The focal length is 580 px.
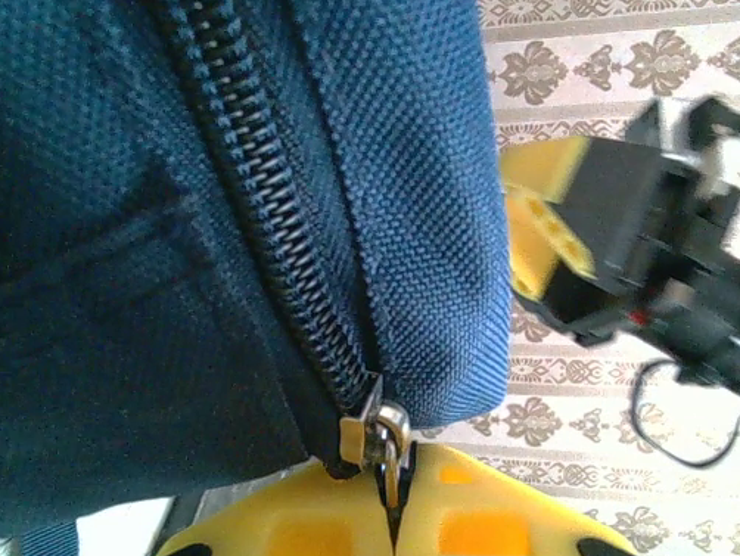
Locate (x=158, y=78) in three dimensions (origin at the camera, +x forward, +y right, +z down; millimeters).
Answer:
(62, -23, -22)

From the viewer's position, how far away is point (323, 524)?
0.071 metres

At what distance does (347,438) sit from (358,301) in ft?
0.060

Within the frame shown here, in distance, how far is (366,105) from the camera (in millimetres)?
69

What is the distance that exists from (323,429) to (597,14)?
0.655 meters

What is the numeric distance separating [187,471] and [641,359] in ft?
2.265

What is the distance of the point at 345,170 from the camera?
0.072 metres

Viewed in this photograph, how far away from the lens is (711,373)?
260 mm

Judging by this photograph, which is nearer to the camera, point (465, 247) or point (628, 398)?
point (465, 247)

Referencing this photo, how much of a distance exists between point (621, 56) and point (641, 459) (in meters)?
0.478

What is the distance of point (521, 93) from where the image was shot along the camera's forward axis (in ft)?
2.105

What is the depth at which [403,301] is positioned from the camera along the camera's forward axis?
0.079 metres

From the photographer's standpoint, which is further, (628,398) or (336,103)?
(628,398)

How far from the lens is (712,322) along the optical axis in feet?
0.807

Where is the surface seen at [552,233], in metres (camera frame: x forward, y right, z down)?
(0.240, 0.077, -0.019)

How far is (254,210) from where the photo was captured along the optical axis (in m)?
0.068

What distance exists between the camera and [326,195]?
0.073m

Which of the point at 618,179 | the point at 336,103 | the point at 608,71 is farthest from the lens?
the point at 608,71

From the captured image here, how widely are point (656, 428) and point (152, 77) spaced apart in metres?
0.763

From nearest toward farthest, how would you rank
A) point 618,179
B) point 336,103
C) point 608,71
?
point 336,103 < point 618,179 < point 608,71

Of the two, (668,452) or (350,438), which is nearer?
(350,438)

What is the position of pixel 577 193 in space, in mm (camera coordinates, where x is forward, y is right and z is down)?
(228, 83, -34)
